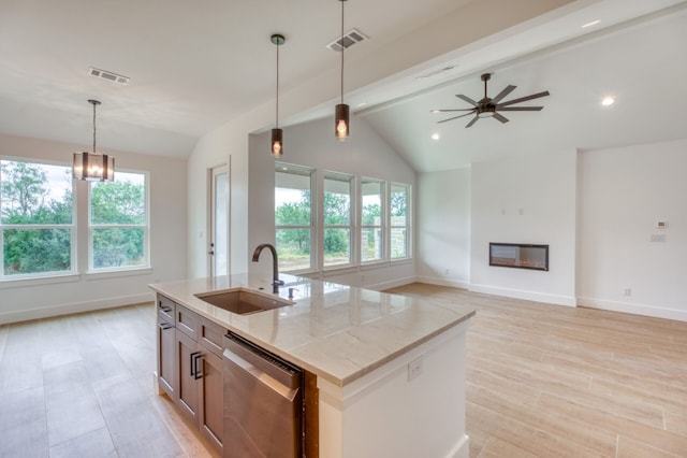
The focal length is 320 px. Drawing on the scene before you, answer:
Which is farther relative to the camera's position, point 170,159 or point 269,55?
point 170,159

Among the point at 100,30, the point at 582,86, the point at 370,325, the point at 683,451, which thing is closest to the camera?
the point at 370,325

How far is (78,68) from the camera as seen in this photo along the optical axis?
3129 millimetres

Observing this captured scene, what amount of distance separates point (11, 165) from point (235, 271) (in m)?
3.42

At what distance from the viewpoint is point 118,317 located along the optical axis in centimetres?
469

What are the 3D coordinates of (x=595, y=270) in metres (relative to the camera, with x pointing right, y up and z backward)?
(4.30, -0.71, -5.42)

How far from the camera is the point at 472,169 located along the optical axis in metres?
6.61

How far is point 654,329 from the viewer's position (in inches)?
169

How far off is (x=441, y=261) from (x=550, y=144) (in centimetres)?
314

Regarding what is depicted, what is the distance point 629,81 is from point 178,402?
19.4 ft

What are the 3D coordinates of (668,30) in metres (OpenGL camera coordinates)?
(3.32, 2.02, -3.24)

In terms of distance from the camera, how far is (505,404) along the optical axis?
8.27ft

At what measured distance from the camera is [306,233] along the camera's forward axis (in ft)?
17.7

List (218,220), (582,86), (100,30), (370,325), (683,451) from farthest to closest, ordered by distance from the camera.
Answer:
(218,220), (582,86), (100,30), (683,451), (370,325)

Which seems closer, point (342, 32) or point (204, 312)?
point (204, 312)

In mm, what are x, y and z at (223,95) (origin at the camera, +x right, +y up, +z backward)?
(-1466, 1637, -3883)

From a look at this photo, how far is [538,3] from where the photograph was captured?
1984 mm

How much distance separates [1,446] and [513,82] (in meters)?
6.11

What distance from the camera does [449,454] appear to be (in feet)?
5.72

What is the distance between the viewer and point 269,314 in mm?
1759

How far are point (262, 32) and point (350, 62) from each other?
88 centimetres

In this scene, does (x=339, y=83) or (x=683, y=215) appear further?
(x=683, y=215)

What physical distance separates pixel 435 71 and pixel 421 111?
9.38 ft
